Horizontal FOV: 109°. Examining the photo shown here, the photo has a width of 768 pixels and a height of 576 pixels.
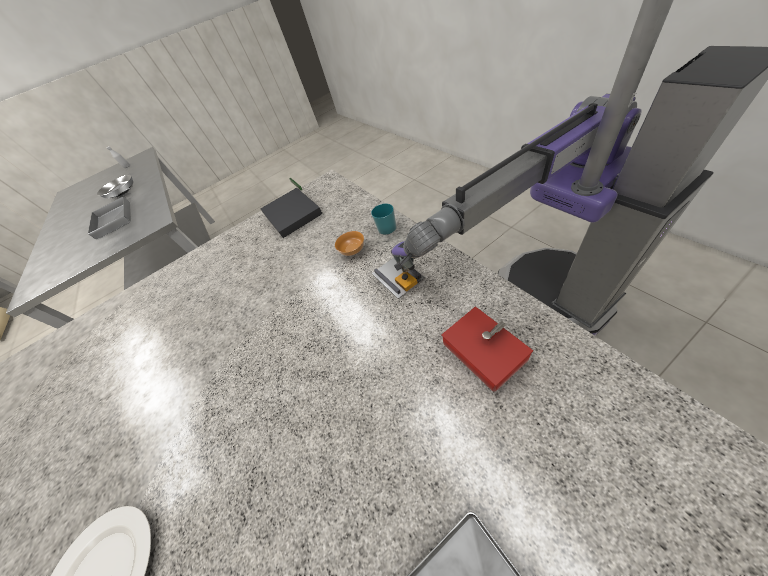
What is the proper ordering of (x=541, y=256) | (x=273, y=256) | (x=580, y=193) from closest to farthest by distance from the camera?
1. (x=580, y=193)
2. (x=273, y=256)
3. (x=541, y=256)

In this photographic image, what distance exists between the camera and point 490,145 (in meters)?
2.56

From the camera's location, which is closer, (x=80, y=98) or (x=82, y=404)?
(x=82, y=404)

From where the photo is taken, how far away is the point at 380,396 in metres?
0.73

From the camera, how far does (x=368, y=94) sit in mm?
3617

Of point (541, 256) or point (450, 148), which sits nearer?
point (541, 256)

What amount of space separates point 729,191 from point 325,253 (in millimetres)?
2180

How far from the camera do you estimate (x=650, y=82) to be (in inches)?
58.60

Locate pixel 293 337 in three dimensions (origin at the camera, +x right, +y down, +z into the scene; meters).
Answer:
(-0.300, 0.164, 0.911)

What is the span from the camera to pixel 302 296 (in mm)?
1015

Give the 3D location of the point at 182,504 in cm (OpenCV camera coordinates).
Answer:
(-49.7, 53.4, 67.8)

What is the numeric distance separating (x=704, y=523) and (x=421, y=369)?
21.88 inches

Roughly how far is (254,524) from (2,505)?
0.82m

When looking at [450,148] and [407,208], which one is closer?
[407,208]

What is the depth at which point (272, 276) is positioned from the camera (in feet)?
3.68

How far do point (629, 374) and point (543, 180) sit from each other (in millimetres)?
560

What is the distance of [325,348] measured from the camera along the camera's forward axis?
2.810 feet

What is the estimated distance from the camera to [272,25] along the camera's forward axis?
11.368 feet

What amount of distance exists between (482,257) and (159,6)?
14.004 feet

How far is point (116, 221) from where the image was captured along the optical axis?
67.05 inches

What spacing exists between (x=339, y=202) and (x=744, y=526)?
4.777 ft

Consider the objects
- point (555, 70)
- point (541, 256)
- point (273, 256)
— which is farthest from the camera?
point (555, 70)

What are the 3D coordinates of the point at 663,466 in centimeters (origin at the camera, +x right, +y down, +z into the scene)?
(53.3, 34.1, 52.4)
